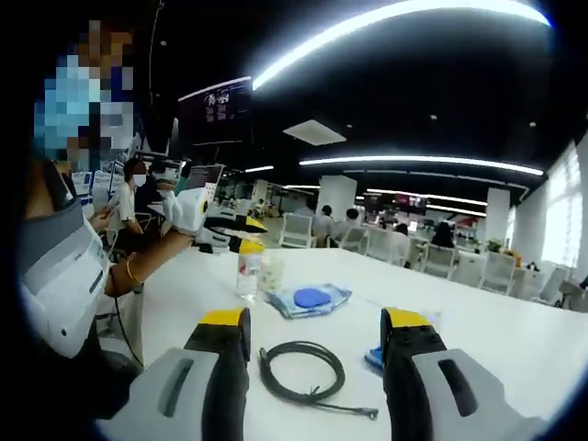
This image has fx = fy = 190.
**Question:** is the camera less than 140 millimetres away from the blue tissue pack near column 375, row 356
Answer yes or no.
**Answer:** No

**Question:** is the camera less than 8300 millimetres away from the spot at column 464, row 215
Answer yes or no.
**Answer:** Yes

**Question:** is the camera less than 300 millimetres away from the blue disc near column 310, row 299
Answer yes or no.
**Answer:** No

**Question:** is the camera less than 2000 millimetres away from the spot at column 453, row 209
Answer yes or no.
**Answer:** No

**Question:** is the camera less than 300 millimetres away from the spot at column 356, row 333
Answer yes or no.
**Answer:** No

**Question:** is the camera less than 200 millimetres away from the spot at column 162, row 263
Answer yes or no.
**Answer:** No

